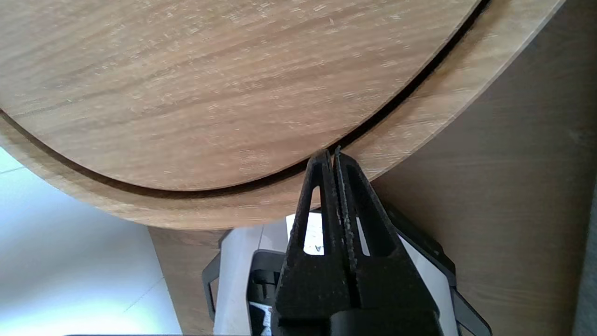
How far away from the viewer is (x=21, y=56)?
16.6 centimetres

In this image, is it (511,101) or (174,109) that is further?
(511,101)

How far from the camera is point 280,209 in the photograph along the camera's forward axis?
14.5 centimetres

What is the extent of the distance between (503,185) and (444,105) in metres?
0.66

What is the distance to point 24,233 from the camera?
72.7 cm

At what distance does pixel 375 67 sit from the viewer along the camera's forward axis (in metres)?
0.12

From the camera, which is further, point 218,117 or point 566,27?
point 566,27

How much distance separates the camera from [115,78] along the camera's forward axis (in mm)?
155

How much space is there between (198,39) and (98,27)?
0.05 metres

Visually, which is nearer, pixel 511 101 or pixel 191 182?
pixel 191 182

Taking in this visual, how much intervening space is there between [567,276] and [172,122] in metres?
0.84

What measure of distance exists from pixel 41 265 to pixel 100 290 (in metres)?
0.21

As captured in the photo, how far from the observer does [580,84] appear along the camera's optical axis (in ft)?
1.77

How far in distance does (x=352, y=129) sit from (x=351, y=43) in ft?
0.11

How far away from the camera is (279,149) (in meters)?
0.15

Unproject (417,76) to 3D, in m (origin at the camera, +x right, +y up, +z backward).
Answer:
(0.043, 0.035, -0.111)

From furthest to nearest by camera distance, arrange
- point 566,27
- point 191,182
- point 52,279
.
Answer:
point 52,279 → point 566,27 → point 191,182

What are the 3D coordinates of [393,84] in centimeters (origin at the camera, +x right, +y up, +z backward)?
(3.6, 3.3, -11.4)

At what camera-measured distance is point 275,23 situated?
123mm

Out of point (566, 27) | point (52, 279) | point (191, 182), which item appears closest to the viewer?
point (191, 182)

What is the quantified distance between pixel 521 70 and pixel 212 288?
84.6cm

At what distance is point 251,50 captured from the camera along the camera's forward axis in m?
0.13

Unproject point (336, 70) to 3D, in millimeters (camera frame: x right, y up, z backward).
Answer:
(14, 41, -121)
